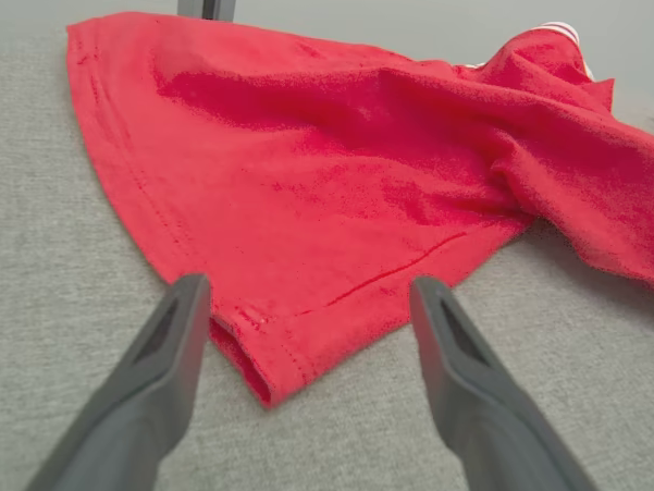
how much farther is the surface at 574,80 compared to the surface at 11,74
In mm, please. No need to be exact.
89
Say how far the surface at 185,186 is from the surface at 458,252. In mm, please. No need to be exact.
113
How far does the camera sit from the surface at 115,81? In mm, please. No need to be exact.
266
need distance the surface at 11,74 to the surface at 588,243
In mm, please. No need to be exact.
282
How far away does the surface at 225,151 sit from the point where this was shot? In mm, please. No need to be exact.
234
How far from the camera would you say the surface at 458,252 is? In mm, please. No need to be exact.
221
